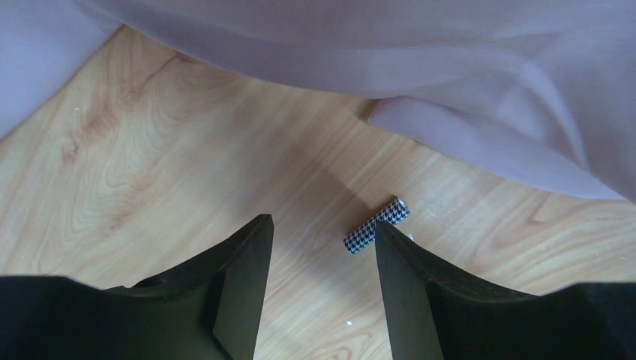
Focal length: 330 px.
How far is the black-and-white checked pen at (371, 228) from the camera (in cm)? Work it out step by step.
True size ≈ 3.8 cm
Opposite edges: (346, 248), (405, 204)
Size in pixels = sqrt((405 - 346)^2 + (248 - 204)^2) = 74 px
Depth = focal length * true size / size in pixels = 330 * 3.8 / 74 = 16.9 cm
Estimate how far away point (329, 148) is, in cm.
15.2
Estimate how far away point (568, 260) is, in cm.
15.9
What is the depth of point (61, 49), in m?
0.131
